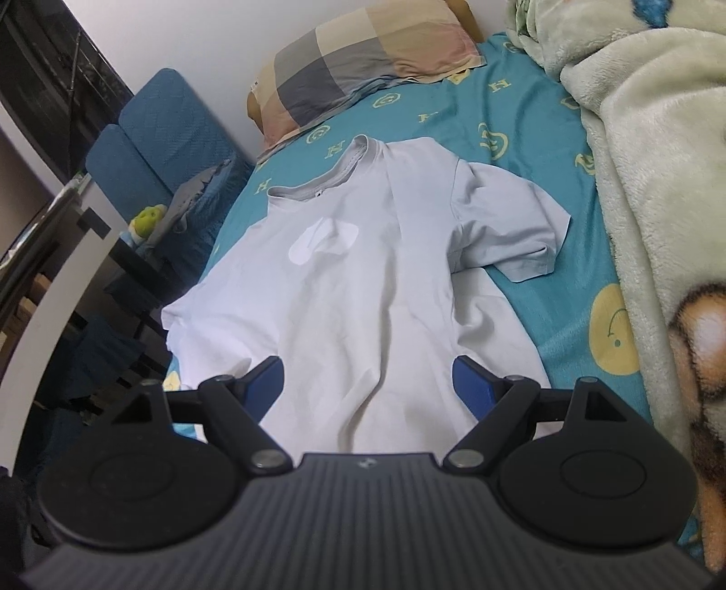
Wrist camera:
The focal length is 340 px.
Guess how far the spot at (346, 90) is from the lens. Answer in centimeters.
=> 84.1 centimeters
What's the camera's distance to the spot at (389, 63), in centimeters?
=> 80.1 centimeters
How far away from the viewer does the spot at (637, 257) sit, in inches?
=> 6.6 inches
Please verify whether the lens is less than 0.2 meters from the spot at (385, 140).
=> nope
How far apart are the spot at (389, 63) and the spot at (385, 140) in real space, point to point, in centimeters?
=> 40.4 centimeters
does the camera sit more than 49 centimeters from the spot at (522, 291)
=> nope
